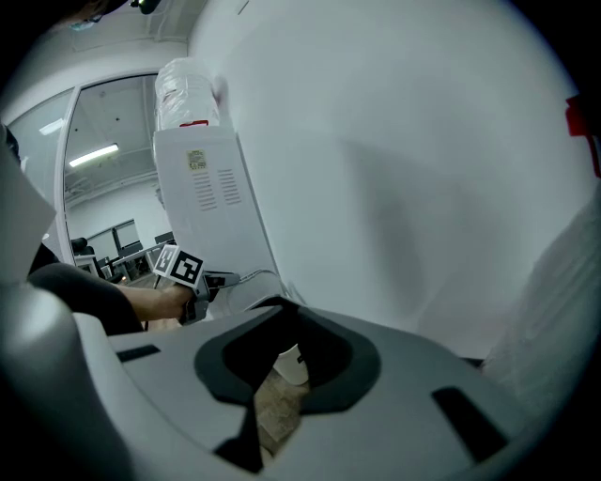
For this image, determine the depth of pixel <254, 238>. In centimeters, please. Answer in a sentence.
The depth of pixel <254, 238> is 47.2 cm.
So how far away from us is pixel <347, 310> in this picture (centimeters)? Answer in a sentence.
The distance from the camera to pixel <347, 310> is 34.0 cm.
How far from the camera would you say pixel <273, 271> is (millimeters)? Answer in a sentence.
Pixel <273, 271> sits 521 mm from the camera.
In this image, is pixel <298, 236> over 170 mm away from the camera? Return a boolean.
True
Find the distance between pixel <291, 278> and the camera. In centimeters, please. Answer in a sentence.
The distance from the camera to pixel <291, 278> is 48.3 cm.
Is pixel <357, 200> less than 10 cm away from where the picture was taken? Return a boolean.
False
